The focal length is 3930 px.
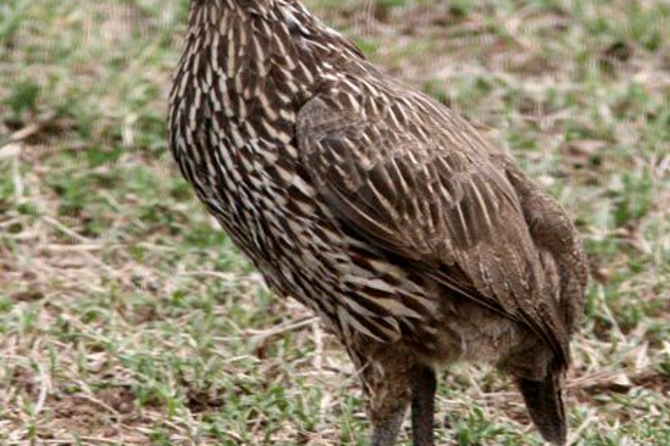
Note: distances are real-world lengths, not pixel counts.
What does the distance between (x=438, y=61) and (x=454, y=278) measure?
15.4 feet

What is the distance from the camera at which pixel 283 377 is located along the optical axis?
34.1 feet

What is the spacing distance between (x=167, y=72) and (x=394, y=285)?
4.38 meters

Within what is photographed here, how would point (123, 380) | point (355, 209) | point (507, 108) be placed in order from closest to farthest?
point (355, 209)
point (123, 380)
point (507, 108)

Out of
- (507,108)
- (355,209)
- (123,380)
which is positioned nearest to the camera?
(355,209)

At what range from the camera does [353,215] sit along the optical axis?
341 inches

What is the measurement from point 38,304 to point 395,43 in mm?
3176

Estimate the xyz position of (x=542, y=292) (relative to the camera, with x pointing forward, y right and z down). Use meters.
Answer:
(9.06, 0.48, 0.16)

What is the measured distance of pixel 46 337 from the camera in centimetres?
1053

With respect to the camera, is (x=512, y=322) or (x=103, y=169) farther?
(x=103, y=169)

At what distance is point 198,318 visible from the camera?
10.8m

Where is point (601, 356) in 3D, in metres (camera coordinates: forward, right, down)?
(10.63, 0.72, 0.36)

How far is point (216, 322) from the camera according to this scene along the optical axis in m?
10.7

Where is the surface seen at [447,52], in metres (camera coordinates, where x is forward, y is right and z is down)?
(13.64, 0.39, -0.59)

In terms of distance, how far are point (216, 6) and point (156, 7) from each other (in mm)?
4480

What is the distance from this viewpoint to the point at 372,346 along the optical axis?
29.4 ft

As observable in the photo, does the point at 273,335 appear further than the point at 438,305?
Yes

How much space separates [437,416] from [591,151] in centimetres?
245

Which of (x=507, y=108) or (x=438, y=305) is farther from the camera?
(x=507, y=108)

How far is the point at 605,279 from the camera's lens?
441 inches

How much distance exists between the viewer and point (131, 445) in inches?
387

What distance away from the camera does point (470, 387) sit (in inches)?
413

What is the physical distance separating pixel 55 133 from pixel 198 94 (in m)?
3.46
